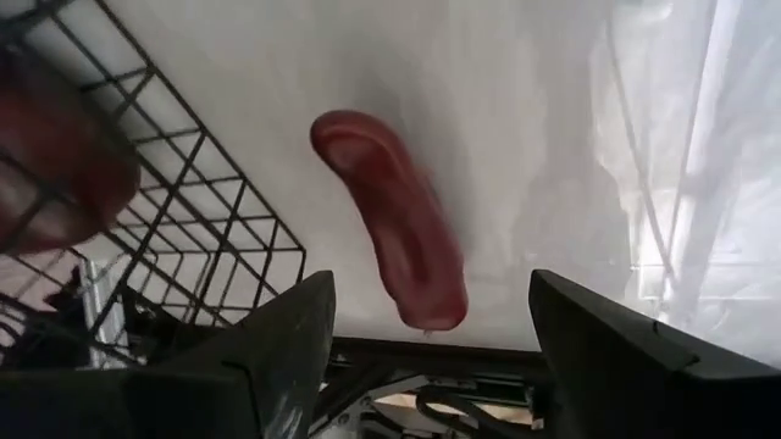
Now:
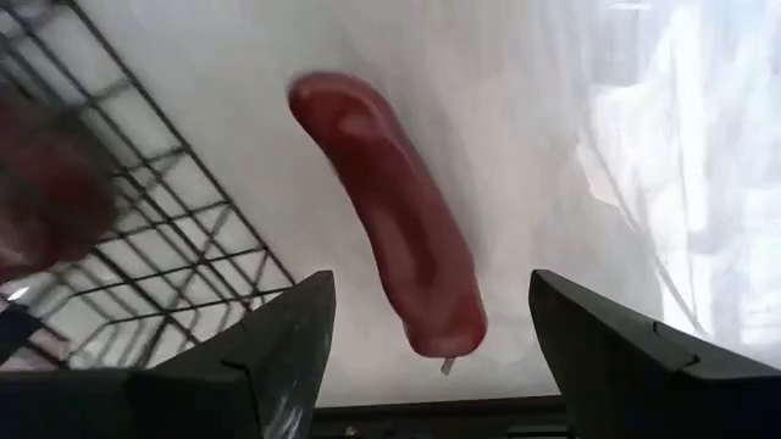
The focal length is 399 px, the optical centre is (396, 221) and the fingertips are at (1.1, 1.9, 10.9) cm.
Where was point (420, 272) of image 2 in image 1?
[413, 273]
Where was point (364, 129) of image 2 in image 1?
[376, 167]
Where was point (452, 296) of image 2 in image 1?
[439, 292]
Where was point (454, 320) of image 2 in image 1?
[439, 307]
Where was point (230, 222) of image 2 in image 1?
[244, 194]
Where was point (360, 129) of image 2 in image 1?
[373, 166]
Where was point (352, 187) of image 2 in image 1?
[363, 210]
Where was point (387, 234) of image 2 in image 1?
[389, 245]
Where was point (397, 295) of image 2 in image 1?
[392, 287]
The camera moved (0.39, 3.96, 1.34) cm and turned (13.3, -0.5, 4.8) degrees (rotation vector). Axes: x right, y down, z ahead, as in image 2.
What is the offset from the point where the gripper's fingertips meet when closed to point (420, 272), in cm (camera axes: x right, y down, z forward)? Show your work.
In image 1: (413, 273)
Lens distortion: small
Without the rotation = (413, 273) rotated by (-13.3, 0.5, -4.8) degrees = (426, 370)
Parallax in y = 370 - 272 = 98 px
Pixels from centre = 370 - 221 = 149 px
Depth = (focal length · move down - pixels from centre · move ahead) / parallax = (399 · 3.96 - 149 · 1.34) / 98 = (1580.04 - 199.66) / 98 = 1380.38 / 98 = 14.1 cm
Right of the camera = (x - centre x) · depth / focal length = (420 - 396) · 14.1 / 399 = 0.8 cm
Down from the camera = (y - centre y) · depth / focal length = (272 - 221) · 14.1 / 399 = 1.8 cm
Offset = (right, down, depth) - fingertips = (0.8, 1.8, 14.1) - (1.1, 1.9, 10.9) = (-0.3, -0.1, 3.2) cm
Is that point where the fingertips would close? no
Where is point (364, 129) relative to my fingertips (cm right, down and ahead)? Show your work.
In image 1: (376, 167)
Lens distortion: small
Without the rotation = (376, 167) rotated by (-13.3, 0.5, -4.8) degrees = (379, 262)
Parallax in y = 262 - 129 = 133 px
Pixels from centre = 262 - 221 = 41 px
Depth = (focal length · move down - pixels from centre · move ahead) / parallax = (399 · 3.96 - 41 · 1.34) / 133 = (1580.04 - 54.94) / 133 = 1525.1 / 133 = 11.5 cm
Right of the camera = (x - centre x) · depth / focal length = (364 - 396) · 11.5 / 399 = -0.9 cm
Down from the camera = (y - centre y) · depth / focal length = (129 - 221) · 11.5 / 399 = -2.7 cm
Offset = (right, down, depth) - fingertips = (-0.9, -2.7, 11.5) - (1.1, 1.9, 10.9) = (-2.0, -4.6, 0.6) cm
Is that point where the fingertips would close? no
